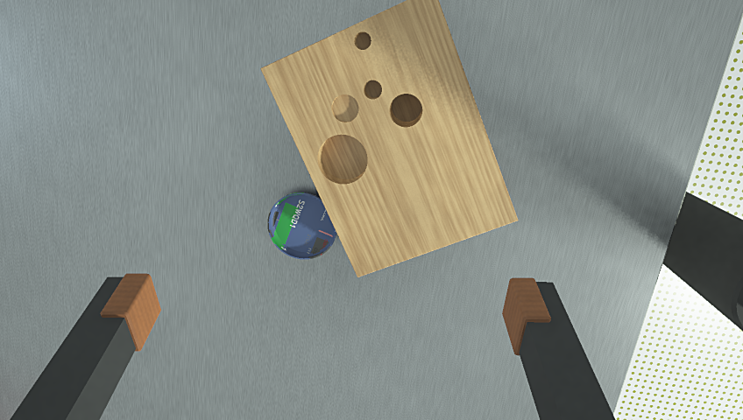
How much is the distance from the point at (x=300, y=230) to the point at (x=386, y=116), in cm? 15.0
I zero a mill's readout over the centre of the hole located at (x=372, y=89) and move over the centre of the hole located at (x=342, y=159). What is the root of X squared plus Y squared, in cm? 6.3
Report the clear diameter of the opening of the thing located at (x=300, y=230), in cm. 6.5
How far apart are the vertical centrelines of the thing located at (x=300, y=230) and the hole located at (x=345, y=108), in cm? 12.5
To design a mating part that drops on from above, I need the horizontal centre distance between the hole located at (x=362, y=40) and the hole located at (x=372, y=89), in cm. 3.8
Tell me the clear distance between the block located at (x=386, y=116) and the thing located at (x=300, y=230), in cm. 0.5
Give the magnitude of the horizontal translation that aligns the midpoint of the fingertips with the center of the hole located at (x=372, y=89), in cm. 3.9
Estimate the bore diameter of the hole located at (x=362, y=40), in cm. 1.4
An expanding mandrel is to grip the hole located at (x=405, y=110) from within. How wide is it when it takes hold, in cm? 2.7
